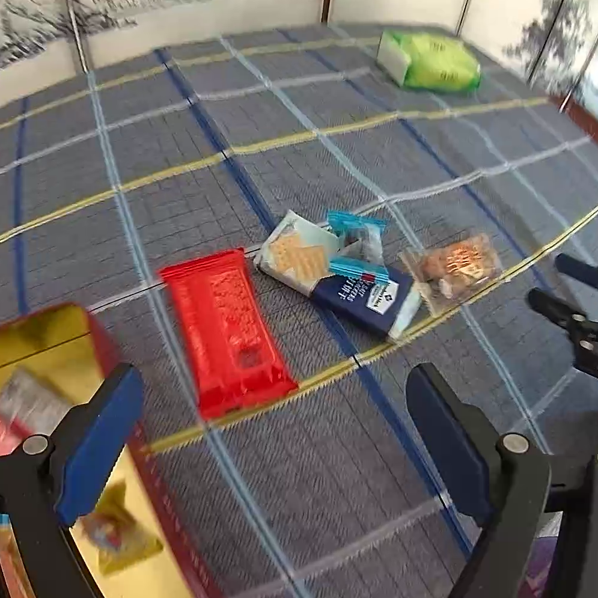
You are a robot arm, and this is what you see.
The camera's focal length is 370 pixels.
Prompt: Not the length, the width: how wide is the red snack packet at pixel [239, 367]? Report lengths in centimeters.
Response: About 5 centimetres.

Prompt: Give me the depth of the green packet at pixel [419, 61]. Report lengths in centimeters.
Response: About 41 centimetres.

Prompt: How much distance separates the camera from the red snack packet at pixel [239, 367]? Report lengths in centimeters.
Response: About 22 centimetres.

